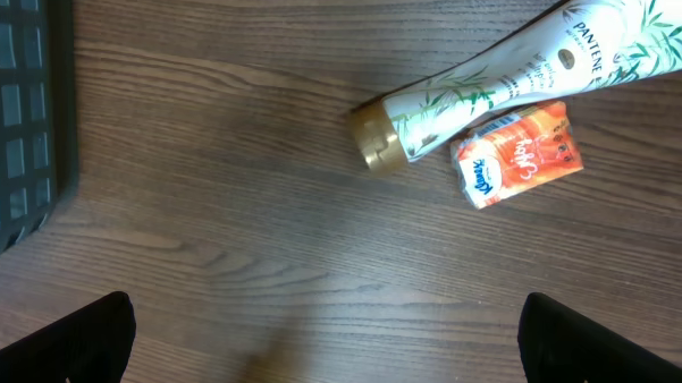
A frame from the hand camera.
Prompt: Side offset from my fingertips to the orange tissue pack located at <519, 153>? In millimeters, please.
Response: Right by 127mm

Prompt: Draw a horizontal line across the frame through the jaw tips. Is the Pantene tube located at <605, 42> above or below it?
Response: Above

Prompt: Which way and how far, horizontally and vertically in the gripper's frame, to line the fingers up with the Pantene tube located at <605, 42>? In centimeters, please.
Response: Right by 15.6cm, up by 5.4cm

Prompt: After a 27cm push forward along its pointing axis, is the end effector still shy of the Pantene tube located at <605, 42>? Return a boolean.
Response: False

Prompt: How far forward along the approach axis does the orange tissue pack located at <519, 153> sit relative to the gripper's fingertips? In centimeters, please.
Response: Around 14.7cm

